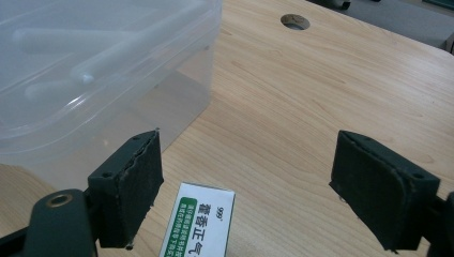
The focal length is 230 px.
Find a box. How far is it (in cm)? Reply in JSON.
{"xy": [196, 238], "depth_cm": 10.1}
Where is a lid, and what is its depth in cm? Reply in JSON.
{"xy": [84, 47], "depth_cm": 11.5}
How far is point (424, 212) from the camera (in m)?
0.065
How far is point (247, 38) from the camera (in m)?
0.353
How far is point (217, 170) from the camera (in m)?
0.221
